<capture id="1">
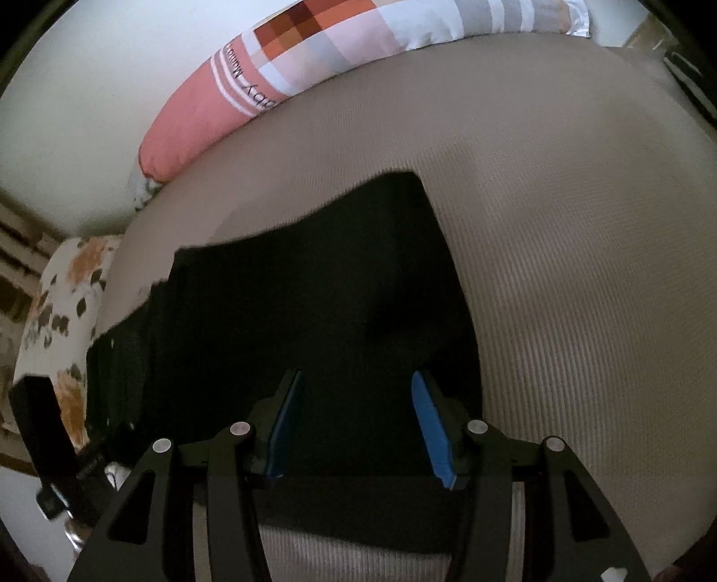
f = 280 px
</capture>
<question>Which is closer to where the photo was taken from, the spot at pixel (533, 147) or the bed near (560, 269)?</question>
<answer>bed near (560, 269)</answer>
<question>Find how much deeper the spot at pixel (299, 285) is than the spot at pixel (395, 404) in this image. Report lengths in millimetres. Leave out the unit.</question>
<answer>49</answer>
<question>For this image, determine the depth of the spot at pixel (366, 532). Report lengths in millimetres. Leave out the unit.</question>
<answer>105</answer>
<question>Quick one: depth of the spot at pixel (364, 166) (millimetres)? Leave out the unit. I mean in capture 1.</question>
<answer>204</answer>
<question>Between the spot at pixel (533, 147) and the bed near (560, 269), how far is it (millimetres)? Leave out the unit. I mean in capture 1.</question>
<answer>101</answer>
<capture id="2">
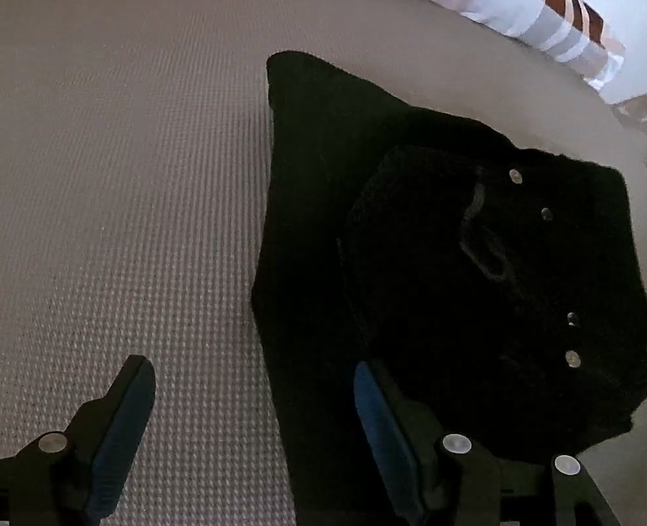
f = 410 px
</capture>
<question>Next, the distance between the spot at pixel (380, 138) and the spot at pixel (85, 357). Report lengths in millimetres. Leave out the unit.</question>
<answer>158</answer>
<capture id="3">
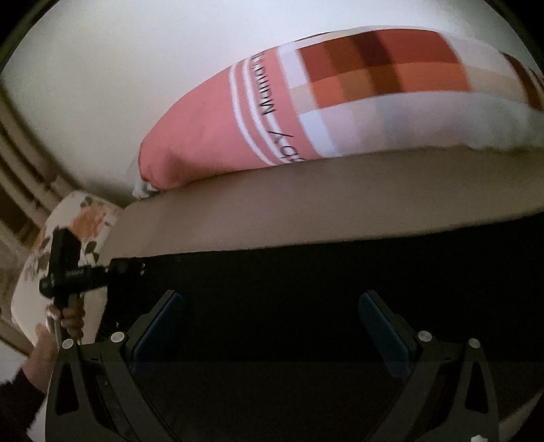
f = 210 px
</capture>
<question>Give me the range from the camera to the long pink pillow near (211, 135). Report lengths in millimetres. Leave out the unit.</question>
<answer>276</answer>
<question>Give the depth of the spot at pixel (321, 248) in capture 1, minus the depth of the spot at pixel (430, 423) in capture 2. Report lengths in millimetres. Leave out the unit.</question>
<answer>92</answer>
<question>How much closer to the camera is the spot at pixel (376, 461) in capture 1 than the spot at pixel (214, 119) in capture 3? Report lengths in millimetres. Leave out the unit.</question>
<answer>139</answer>
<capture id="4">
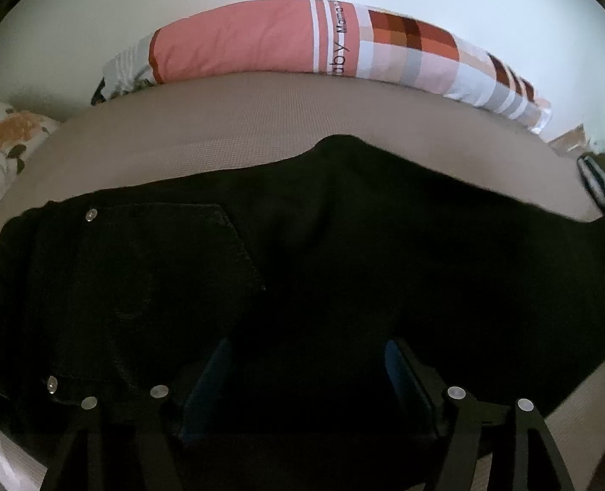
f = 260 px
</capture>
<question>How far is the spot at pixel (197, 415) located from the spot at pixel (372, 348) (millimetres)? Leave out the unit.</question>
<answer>92</answer>
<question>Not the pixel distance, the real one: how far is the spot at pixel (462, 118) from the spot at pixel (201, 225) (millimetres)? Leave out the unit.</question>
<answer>456</answer>
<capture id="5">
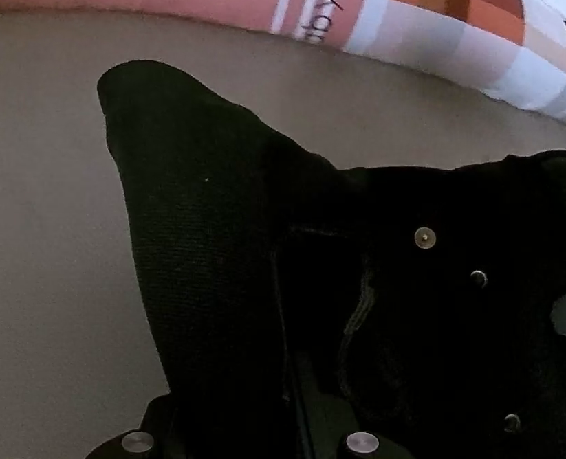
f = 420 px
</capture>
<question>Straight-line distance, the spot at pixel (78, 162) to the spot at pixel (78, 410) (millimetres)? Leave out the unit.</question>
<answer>149</answer>
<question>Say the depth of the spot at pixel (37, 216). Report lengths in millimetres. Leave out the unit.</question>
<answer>208</answer>
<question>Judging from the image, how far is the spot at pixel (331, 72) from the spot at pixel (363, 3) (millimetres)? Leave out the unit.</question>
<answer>75</answer>
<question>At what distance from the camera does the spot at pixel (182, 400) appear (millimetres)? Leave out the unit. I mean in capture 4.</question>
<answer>65</answer>
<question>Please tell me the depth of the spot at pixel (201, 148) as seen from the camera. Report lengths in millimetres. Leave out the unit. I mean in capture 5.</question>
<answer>111</answer>
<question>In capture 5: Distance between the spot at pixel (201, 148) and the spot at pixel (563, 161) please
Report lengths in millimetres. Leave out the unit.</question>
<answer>165</answer>
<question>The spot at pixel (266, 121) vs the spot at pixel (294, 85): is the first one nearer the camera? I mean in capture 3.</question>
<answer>no</answer>
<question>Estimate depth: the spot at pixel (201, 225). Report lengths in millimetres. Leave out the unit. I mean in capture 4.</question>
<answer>152</answer>
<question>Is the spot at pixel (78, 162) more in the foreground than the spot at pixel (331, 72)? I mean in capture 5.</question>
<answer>yes</answer>
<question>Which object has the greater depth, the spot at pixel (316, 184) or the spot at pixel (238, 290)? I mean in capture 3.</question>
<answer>spot at pixel (316, 184)</answer>
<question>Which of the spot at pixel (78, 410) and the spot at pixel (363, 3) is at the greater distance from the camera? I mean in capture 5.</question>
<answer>spot at pixel (363, 3)</answer>
